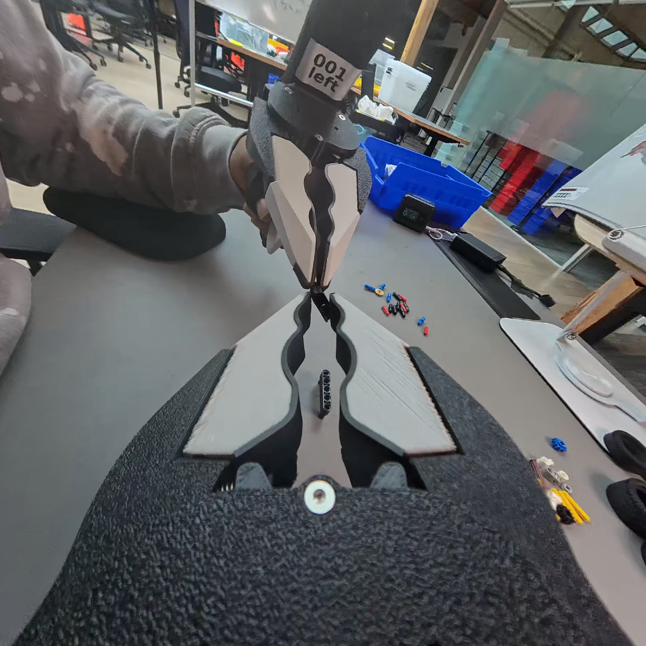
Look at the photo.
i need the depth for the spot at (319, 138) ~187 mm
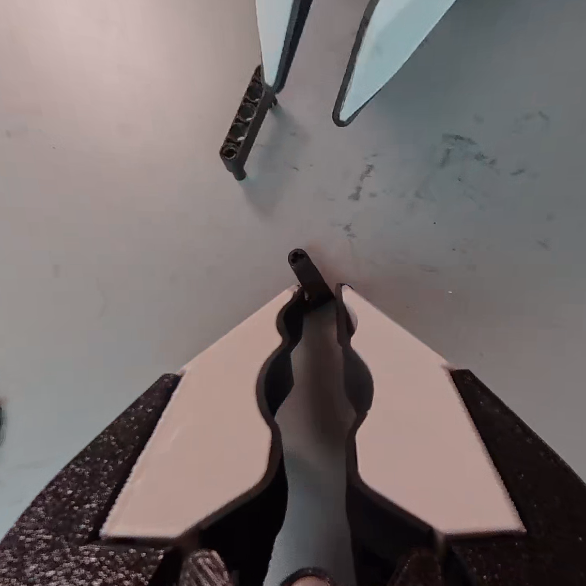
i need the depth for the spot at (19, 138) ~184 mm
